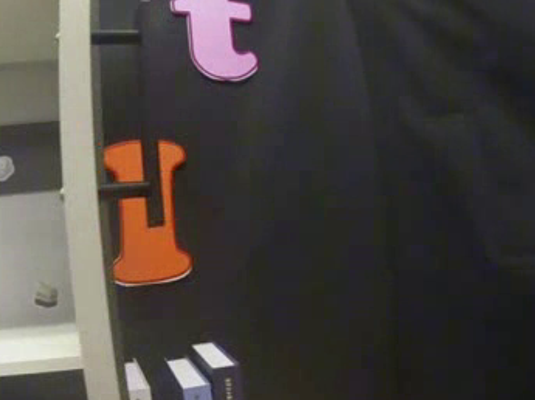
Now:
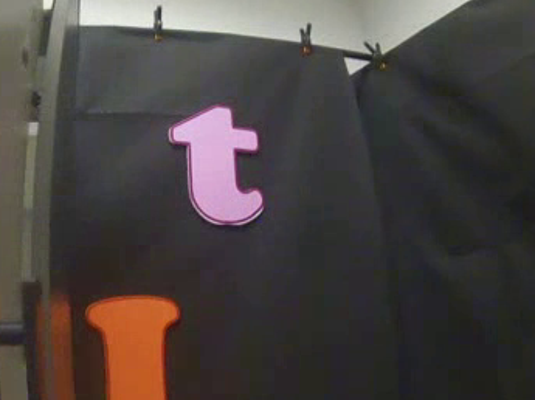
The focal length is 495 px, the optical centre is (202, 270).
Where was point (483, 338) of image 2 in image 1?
[460, 188]
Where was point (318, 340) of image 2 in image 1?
[311, 187]
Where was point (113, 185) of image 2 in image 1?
[123, 46]
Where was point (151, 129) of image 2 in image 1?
[154, 2]
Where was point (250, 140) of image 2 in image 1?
[244, 11]
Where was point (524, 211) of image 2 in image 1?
[495, 77]
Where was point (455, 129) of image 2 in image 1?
[433, 8]
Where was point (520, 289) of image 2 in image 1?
[492, 144]
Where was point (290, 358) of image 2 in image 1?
[286, 202]
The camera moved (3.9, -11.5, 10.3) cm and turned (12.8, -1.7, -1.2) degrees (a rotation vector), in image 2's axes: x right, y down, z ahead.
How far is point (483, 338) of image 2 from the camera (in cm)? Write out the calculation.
Same point in image 1: (460, 188)
Lens distortion: too large to triangulate
Depth ~ 79.3 cm
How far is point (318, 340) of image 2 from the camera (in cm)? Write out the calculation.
Same point in image 1: (311, 187)
Lens distortion: too large to triangulate
Depth ~ 91.5 cm
